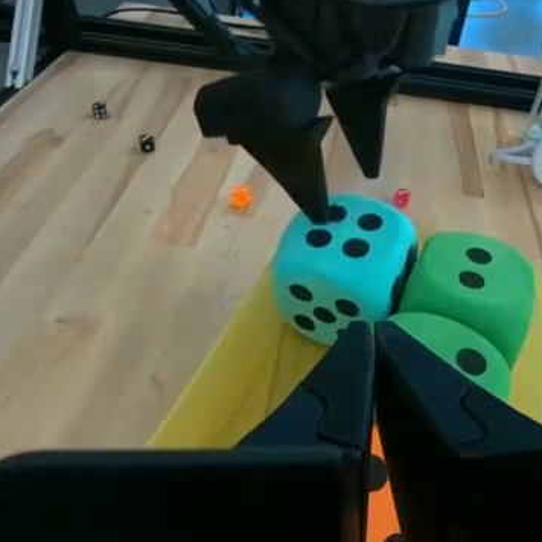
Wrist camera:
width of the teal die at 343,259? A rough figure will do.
3 inches
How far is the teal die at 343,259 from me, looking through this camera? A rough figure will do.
12 inches
